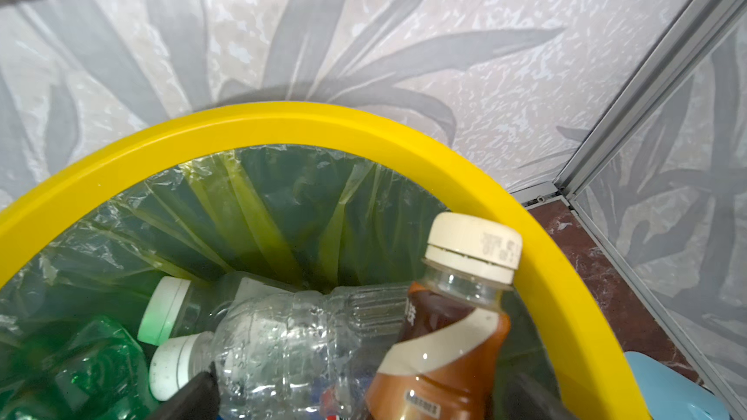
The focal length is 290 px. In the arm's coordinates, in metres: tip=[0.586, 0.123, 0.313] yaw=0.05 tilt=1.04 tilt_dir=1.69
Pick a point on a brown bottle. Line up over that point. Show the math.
Brown bottle: pixel (438, 363)
Where the gripper would land: (359, 390)
Offset right in the image ≈ 0.028 m
Offset up in the image ≈ 0.007 m
Image right, in the arm's axes = (cos(yaw), sin(yaw)) = (cos(0.05), sin(0.05)) = (0.999, 0.050)
Image up, in the arm's axes = (-sin(yaw), cos(yaw)) = (-0.050, 0.999)
Move = offset right × image right + offset up × image up = 0.028 × (0.999, 0.050) + 0.007 × (-0.050, 0.999) = (0.028, 0.008) m
New position = tip + move = (0.586, 0.123) + (0.028, 0.008) = (0.614, 0.131) m
Length of the move = √(0.028² + 0.008²) = 0.029 m
Already lined up (within 0.02 m)? 0.029 ≥ 0.02, so no
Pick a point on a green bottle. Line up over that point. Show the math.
Green bottle: pixel (65, 385)
Where the gripper would land: (359, 390)
Offset right in the image ≈ -0.134 m
Offset up in the image ≈ 0.006 m
Image right, in the arm's axes = (cos(yaw), sin(yaw)) = (cos(0.05), sin(0.05)) = (0.999, 0.050)
Image up, in the arm's axes = (-sin(yaw), cos(yaw)) = (-0.050, 0.999)
Move = offset right × image right + offset up × image up = -0.134 × (0.999, 0.050) + 0.006 × (-0.050, 0.999) = (-0.134, -0.001) m
New position = tip + move = (0.586, 0.123) + (-0.134, -0.001) = (0.452, 0.122) m
Length of the move = √((-0.134)² + (-0.001)²) = 0.134 m
Already lined up (within 0.02 m)? 0.134 ≥ 0.02, so no
